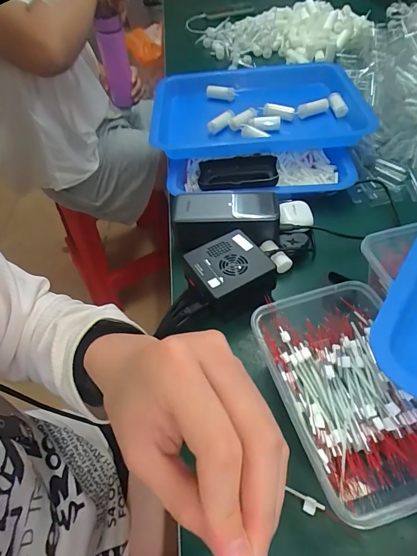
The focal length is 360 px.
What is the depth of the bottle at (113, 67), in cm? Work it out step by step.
Opposite edges: (106, 17), (124, 108)
True span ≈ 21.5 cm
Span in the image = √((124 − 106)² + (108 − 17)²) = 93 px
Distance = focal length × true span / span in the image = 360 × 21.5 / 93 = 83.2 cm
